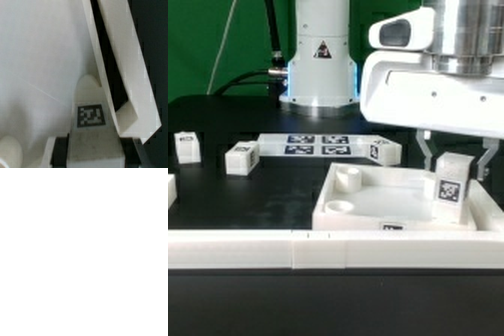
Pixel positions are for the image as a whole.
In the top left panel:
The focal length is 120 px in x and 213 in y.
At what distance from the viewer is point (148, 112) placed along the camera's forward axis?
0.126m

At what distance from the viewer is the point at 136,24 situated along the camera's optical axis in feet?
0.446

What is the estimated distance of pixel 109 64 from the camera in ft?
0.464

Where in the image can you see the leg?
(91,124)

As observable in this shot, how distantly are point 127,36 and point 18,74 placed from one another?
12.5cm

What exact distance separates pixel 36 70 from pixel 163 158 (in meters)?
0.183

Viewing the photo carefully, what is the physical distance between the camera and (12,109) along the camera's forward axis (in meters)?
0.128

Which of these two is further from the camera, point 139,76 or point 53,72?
point 53,72

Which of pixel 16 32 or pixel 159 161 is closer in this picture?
pixel 16 32

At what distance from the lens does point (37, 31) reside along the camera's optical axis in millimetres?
135

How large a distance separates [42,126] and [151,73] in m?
0.133

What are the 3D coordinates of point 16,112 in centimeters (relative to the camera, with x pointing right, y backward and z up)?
(-7.5, -12.9, -1.8)

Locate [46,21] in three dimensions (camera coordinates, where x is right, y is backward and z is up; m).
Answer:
(-0.043, -0.133, 0.039)

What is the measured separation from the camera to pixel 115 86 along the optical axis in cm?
14.6

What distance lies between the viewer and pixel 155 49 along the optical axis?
0.141m

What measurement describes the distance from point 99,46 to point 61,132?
0.069 meters

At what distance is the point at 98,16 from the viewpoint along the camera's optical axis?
13.1cm

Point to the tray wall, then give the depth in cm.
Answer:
[124, 67], 11.7 cm
